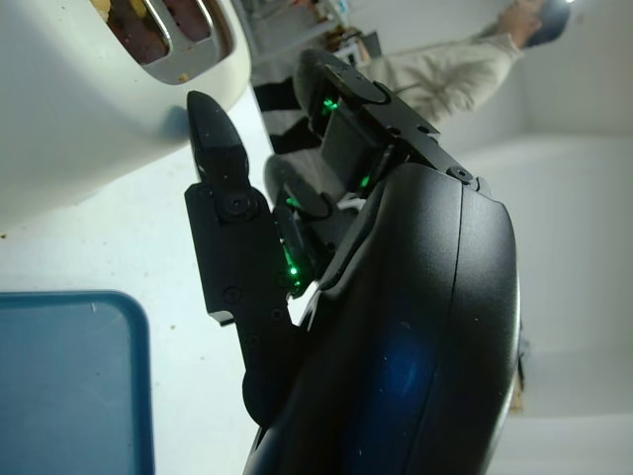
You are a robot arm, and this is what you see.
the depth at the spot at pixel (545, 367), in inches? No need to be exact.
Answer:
137 inches
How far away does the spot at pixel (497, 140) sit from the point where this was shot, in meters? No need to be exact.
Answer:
3.51 meters
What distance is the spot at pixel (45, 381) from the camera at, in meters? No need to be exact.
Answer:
0.18 meters
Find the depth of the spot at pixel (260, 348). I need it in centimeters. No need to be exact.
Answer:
7 centimeters
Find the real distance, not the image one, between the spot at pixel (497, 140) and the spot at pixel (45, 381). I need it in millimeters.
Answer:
4271 millimeters
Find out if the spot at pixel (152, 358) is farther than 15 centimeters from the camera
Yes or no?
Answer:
yes
